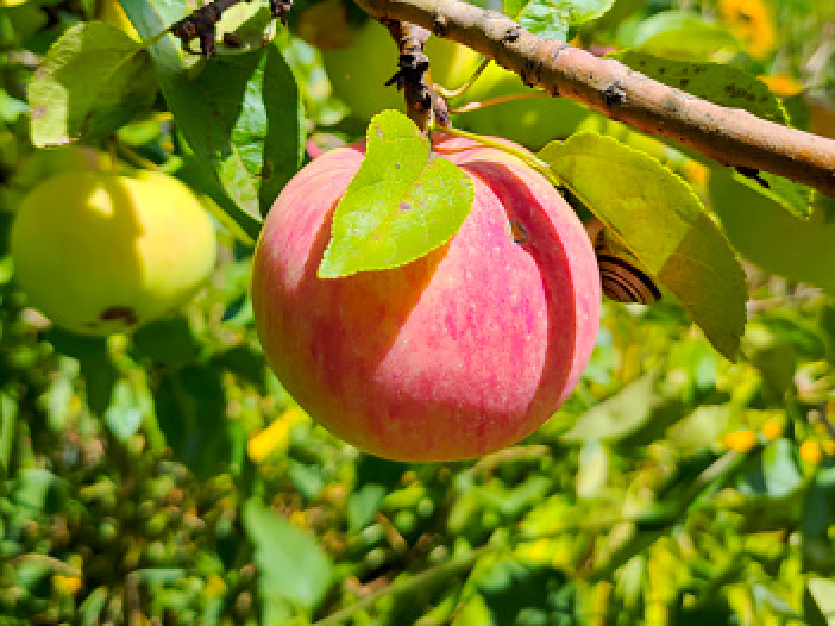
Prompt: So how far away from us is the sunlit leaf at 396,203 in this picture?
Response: 32.4cm

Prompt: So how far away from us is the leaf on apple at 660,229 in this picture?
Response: 33.8cm

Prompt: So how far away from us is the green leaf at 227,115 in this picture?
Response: 39.8cm

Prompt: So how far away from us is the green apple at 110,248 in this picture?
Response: 46.5cm

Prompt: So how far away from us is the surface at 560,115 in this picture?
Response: 47.9cm

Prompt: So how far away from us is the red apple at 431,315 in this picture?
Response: 34.2cm

